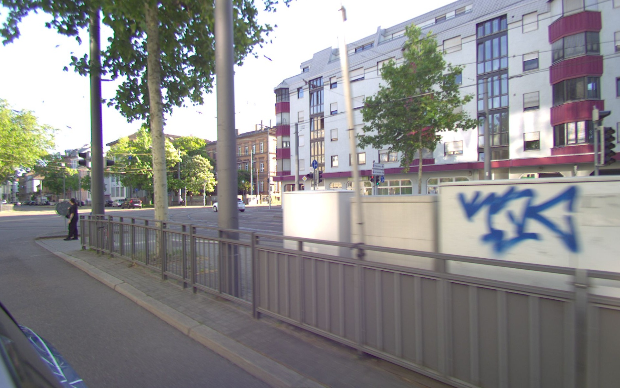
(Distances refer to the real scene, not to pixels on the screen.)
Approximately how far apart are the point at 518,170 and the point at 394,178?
9.68 metres

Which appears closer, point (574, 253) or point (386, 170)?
point (574, 253)

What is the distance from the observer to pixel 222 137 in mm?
4215

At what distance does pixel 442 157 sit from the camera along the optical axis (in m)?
26.9

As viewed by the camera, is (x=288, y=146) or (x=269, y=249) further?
(x=288, y=146)

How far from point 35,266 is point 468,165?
2661 centimetres

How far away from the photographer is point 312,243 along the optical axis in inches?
468

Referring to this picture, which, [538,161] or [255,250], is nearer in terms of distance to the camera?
[255,250]

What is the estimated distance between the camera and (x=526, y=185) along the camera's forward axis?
25.6 m

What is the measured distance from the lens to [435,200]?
27473 mm

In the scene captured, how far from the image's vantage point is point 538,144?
2259 cm

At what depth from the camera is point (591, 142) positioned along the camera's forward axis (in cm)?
2026

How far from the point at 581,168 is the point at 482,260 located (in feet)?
62.5

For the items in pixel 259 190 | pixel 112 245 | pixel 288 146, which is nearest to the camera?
pixel 112 245

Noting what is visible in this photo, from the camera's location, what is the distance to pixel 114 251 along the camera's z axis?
6895 mm

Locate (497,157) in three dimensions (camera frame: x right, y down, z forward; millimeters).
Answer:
(14986, -2701, 25157)

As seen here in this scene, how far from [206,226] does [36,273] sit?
43.1ft

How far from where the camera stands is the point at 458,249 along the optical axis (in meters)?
2.47

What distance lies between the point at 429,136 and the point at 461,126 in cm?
165

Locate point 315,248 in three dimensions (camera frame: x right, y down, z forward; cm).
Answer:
(34, 177, 1059)

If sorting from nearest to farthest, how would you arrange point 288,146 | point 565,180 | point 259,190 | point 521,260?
point 521,260, point 565,180, point 288,146, point 259,190

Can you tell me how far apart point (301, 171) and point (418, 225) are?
116 ft

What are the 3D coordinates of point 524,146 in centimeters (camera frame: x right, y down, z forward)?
(1570, -321, 2310)
